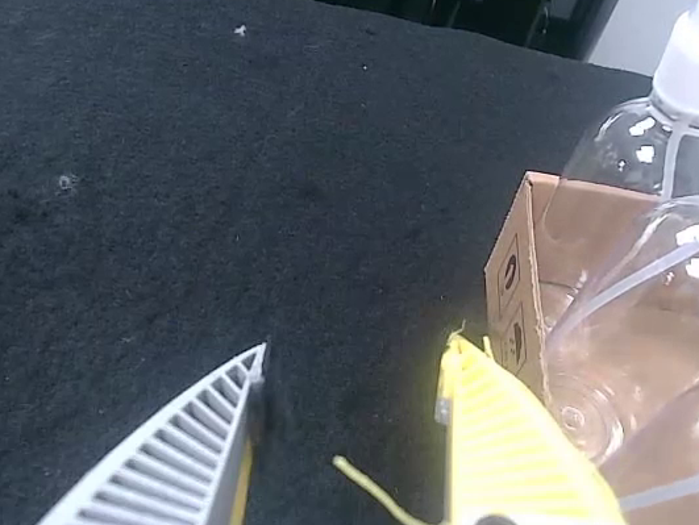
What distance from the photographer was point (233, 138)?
0.303m

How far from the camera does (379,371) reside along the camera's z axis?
219 millimetres

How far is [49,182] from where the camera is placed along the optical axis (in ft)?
0.864

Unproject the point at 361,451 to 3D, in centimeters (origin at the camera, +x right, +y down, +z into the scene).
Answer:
(0.4, 6.2, 19.6)

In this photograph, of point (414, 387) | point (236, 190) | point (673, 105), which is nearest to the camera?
point (673, 105)

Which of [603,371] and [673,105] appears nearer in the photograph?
[673,105]

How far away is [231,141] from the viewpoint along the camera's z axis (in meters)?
0.302

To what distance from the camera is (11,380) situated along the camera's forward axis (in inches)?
7.75

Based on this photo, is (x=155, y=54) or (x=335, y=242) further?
(x=155, y=54)

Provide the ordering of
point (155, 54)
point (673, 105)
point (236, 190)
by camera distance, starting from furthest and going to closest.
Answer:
point (155, 54) → point (236, 190) → point (673, 105)

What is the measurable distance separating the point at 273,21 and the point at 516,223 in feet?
0.817

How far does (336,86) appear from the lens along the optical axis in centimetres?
35.0

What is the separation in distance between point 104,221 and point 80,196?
2.0 centimetres

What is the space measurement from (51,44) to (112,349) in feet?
0.722

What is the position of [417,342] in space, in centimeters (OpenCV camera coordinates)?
(2.6, 3.1, 23.0)

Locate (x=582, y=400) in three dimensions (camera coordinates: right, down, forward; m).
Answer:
(0.083, 0.049, 0.216)

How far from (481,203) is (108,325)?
0.178 metres

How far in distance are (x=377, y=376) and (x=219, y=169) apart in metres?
0.132

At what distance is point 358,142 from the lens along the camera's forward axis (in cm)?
31.5

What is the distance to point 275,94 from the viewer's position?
336 millimetres

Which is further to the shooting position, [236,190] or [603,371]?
[236,190]

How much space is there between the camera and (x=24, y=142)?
10.98 inches

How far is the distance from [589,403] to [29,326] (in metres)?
0.201
